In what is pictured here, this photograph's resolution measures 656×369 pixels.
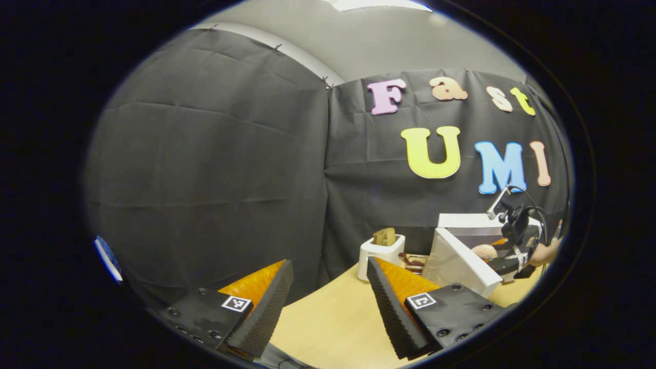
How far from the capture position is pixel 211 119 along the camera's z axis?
1.672 feet

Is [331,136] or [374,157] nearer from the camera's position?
[374,157]

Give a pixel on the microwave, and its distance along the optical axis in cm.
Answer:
[464, 221], 41.2 cm

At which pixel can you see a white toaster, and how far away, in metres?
(380, 248), 0.498 metres

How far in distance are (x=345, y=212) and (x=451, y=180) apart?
0.656 metres

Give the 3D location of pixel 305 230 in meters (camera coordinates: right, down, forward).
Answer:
(-0.123, 0.270, 0.879)

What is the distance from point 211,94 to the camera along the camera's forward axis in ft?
1.594

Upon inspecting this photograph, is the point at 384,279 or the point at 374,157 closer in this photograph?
the point at 384,279

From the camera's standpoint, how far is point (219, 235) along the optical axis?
52.5 cm

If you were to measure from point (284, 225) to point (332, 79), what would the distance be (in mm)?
2577

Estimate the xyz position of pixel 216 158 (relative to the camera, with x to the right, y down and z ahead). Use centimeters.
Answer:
(-45.0, -13.4, 54.3)

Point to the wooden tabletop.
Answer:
[333, 323]

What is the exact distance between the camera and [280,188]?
30.77 inches

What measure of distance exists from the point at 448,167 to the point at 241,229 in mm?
1064

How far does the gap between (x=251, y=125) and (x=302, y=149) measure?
33.5 cm

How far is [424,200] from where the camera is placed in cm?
76.5

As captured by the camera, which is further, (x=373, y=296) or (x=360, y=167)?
(x=360, y=167)

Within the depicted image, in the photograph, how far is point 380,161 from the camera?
909 millimetres

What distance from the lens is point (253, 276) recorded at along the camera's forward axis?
3.93 inches

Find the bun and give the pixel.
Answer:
[484, 252]

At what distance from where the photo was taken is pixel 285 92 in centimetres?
84.9
